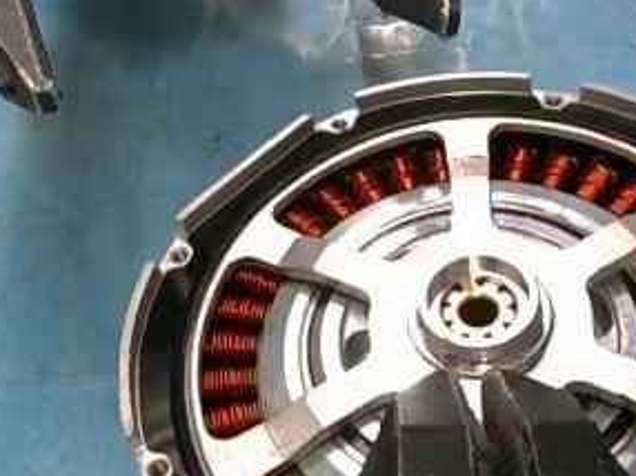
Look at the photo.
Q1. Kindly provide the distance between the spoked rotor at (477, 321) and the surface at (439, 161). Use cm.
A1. 3.3 centimetres

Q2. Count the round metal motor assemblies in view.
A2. One

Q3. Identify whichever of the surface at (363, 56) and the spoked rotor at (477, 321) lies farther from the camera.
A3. The surface at (363, 56)

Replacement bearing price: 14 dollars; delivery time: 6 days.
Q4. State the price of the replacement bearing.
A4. 14 dollars

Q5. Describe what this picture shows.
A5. A round, spoked metal motor assembly with copper windings sits on a blue surface, with dark gripper fingers at the bottom edge.

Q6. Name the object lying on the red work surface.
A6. The surface is blue, not red; a motor part lies on it.

